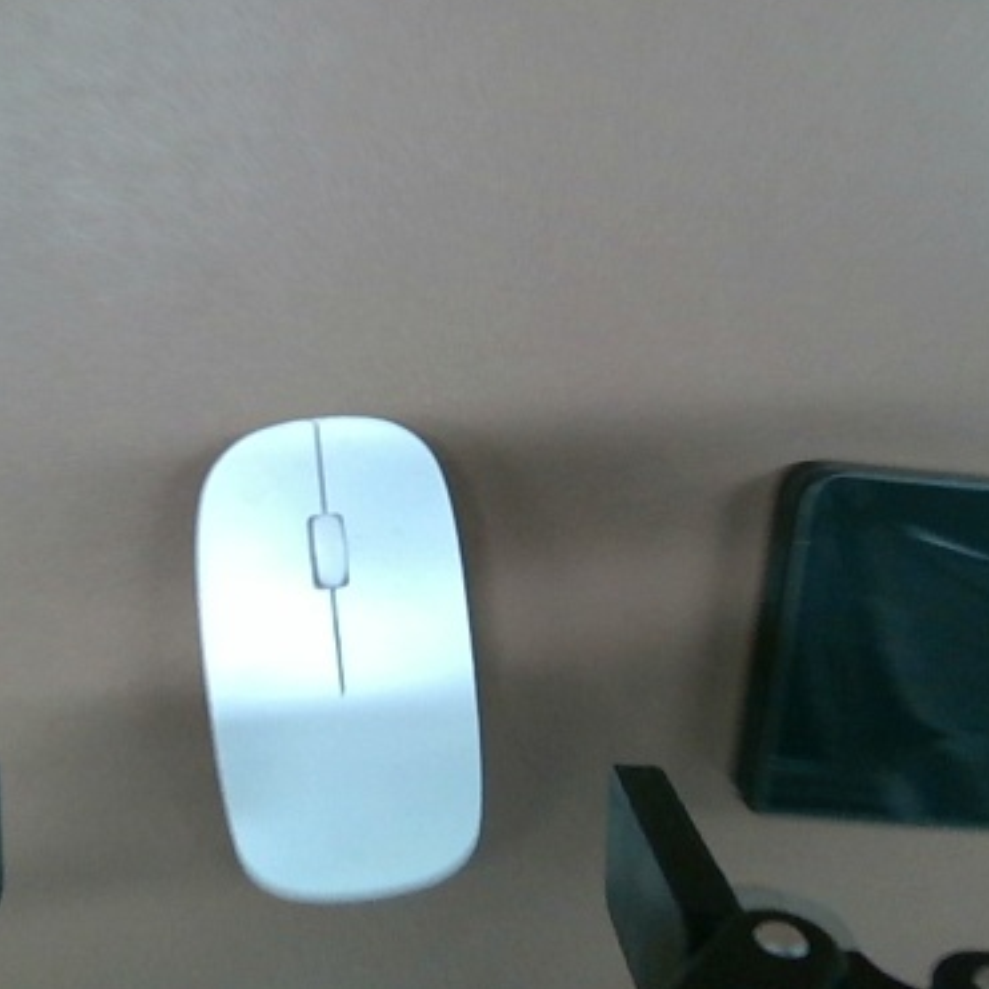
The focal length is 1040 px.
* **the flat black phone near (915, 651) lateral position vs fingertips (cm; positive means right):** 12.4
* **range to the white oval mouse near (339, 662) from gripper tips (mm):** 44
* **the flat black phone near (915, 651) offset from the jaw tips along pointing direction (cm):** 5.2
